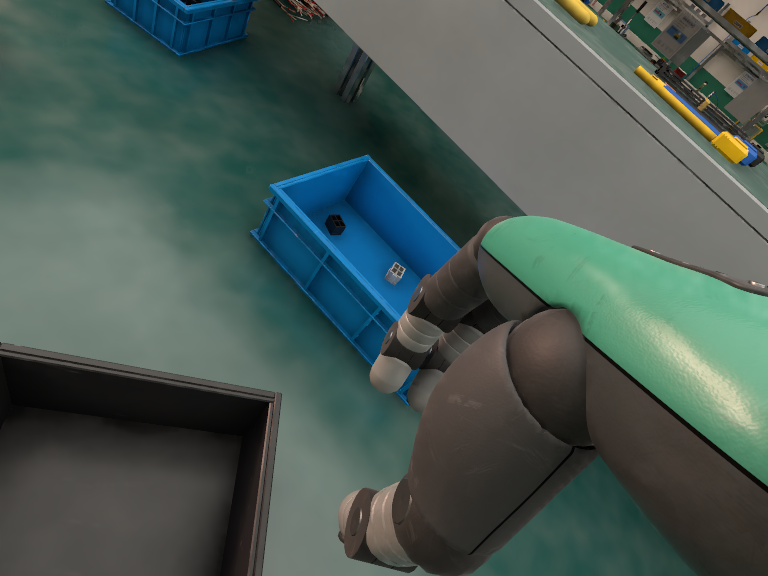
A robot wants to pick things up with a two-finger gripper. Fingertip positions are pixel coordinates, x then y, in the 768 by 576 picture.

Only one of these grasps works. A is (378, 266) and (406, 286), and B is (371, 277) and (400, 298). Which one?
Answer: A

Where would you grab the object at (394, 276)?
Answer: [[381, 268], [403, 284]]

